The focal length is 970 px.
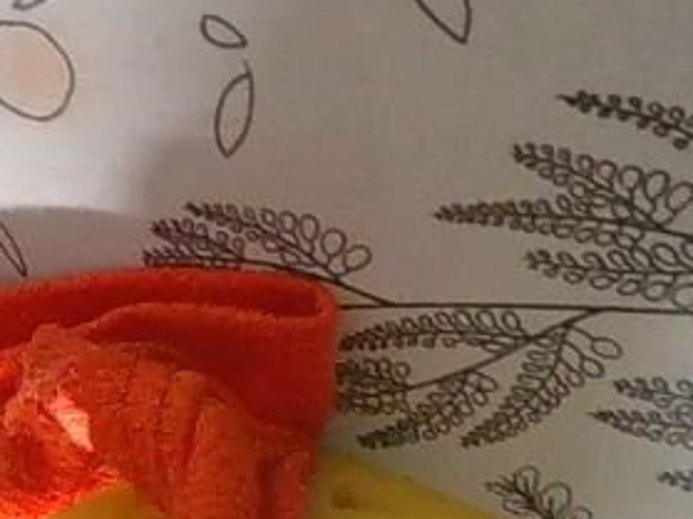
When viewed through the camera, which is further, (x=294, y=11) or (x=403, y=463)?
(x=403, y=463)

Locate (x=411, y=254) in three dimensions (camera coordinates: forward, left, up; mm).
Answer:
(80, -5, 1)

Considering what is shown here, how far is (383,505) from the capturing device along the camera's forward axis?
8.2 cm

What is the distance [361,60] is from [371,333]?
0.99 inches

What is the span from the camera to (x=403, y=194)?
0.077 metres

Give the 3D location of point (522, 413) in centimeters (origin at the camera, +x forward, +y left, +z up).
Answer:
(8.6, -1.5, -1.3)

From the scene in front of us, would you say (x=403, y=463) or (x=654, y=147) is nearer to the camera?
(x=654, y=147)

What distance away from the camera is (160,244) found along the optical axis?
0.280ft

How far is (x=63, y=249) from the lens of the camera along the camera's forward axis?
0.291 feet

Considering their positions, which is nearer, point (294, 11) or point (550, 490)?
point (294, 11)

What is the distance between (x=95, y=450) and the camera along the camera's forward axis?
0.080 metres

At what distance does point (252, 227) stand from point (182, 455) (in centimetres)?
1.9

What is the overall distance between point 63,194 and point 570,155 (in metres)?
0.044

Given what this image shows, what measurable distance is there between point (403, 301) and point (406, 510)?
0.054ft

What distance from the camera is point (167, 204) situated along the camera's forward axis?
83mm

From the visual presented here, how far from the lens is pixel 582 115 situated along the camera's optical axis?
7.0 cm

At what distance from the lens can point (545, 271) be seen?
0.255 feet

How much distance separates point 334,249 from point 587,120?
2.3 centimetres

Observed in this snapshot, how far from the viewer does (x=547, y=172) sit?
0.240ft

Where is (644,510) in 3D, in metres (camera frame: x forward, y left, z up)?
(0.089, -0.025, -0.021)
